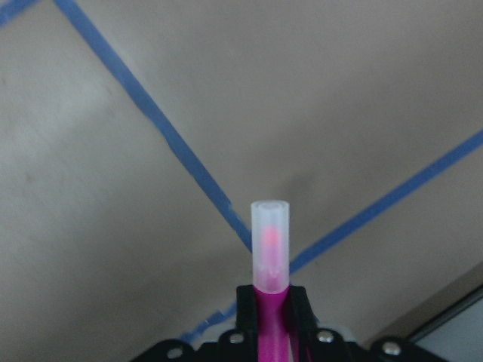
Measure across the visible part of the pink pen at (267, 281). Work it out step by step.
Physical size ≈ 1.5 cm
Edge pixels: (253, 281), (288, 281)
Size in the image = 288 - 253 = 35 px
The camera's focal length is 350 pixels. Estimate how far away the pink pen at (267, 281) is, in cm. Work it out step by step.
Distance = focal length · physical size / size in the image = 350 · 1.5 / 35 = 15.0 cm
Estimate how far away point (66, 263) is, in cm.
23.1
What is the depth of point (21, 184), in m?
0.220
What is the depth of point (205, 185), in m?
0.230
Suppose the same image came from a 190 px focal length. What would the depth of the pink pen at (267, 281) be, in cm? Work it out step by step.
Distance = focal length · physical size / size in the image = 190 · 1.5 / 35 = 8.1 cm
